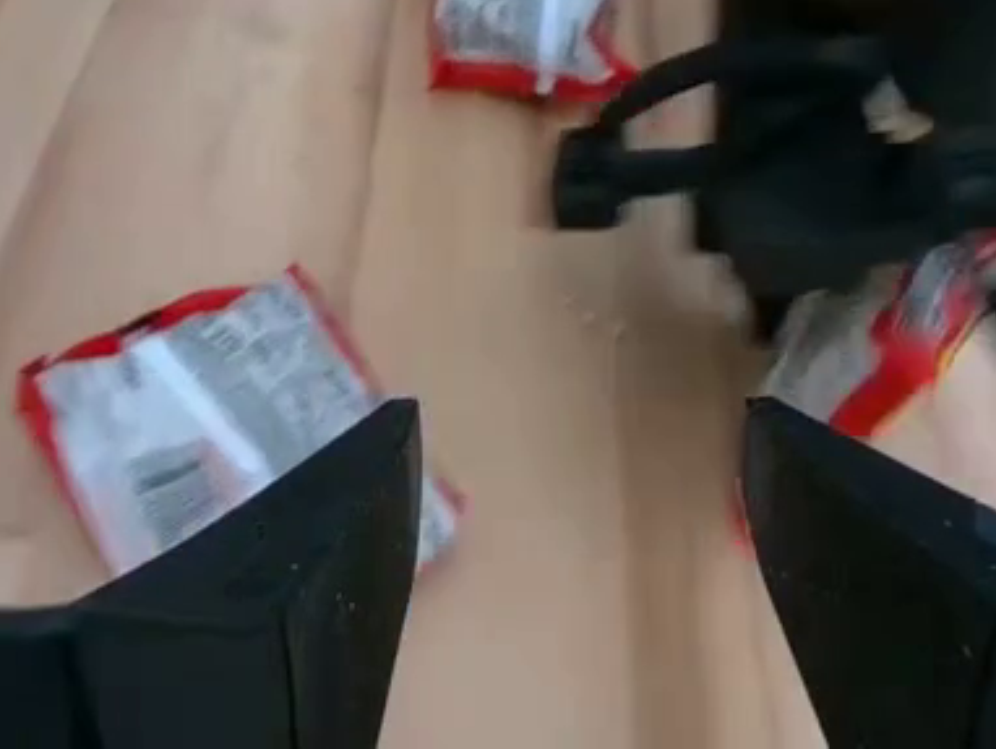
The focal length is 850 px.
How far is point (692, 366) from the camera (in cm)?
36.8
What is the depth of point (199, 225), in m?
0.358
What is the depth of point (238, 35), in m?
0.426
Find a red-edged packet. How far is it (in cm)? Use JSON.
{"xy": [194, 400], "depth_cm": 28.0}
